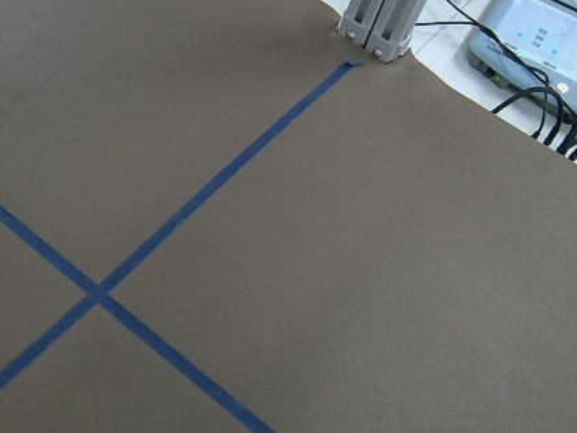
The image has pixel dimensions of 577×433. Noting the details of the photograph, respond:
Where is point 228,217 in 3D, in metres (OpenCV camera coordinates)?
(-0.048, 0.001, 0.492)

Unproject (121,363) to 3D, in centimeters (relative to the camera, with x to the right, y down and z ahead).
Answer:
(-11.0, 9.7, 40.3)

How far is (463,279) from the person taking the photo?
1.674 ft

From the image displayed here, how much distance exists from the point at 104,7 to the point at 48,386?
38.1cm

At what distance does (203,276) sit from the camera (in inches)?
17.96

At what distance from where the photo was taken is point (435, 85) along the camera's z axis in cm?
64.0

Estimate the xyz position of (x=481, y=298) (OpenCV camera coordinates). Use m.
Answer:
(0.150, 0.064, 0.503)

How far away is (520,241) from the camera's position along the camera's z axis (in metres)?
0.547

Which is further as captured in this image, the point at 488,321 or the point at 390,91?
the point at 390,91

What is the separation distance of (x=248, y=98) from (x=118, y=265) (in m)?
0.212

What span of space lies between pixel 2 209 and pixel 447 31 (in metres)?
0.647

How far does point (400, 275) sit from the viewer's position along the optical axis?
0.498 metres

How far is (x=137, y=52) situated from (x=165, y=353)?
299mm

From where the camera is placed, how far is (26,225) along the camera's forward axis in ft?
1.463

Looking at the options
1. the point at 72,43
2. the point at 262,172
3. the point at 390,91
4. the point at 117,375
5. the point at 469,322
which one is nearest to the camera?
the point at 117,375

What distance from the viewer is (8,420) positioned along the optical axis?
365 millimetres

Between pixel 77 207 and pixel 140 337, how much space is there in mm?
117

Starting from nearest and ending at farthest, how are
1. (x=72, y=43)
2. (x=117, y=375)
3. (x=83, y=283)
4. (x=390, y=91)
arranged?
(x=117, y=375) → (x=83, y=283) → (x=72, y=43) → (x=390, y=91)

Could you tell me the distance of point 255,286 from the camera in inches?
18.18

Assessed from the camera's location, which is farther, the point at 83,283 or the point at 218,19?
the point at 218,19

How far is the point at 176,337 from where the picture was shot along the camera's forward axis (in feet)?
1.389

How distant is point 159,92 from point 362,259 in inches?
9.09
